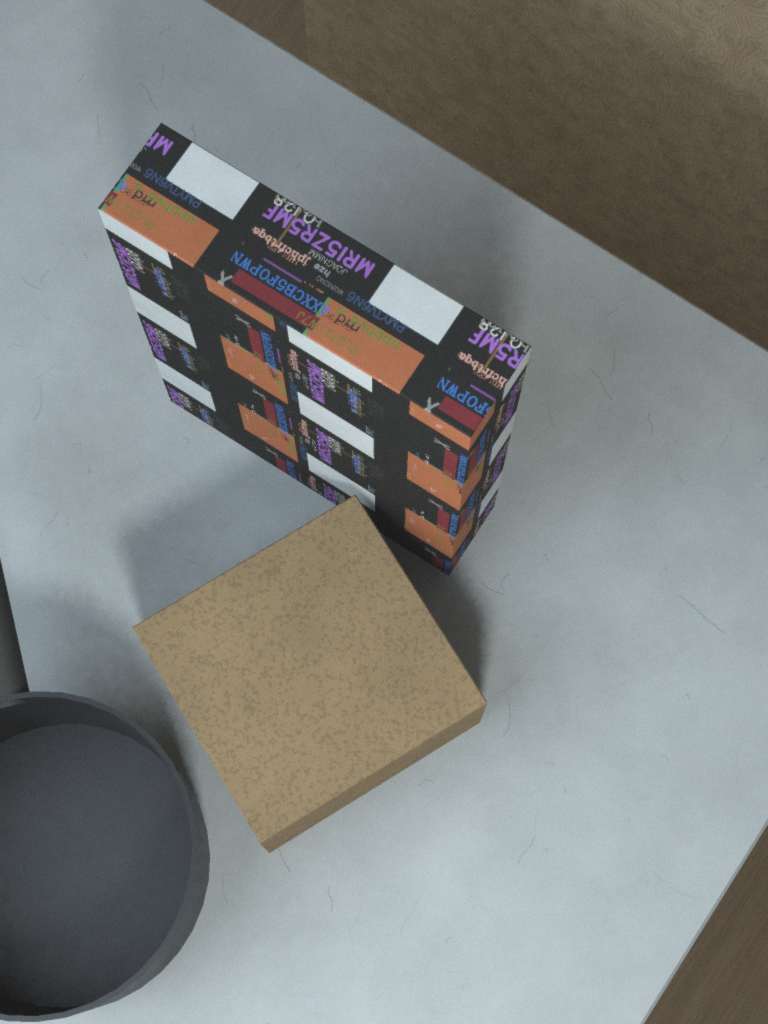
distance camera to the spot at <732, 1018> - 176 centimetres
depth at the box at <311, 673> - 98 centimetres
measured depth of the spot at <302, 477> - 107 centimetres
estimated 3D distance, the box at <311, 673> to the spot at <338, 422> - 15 centimetres
the spot at <739, 231> camera depth - 166 centimetres
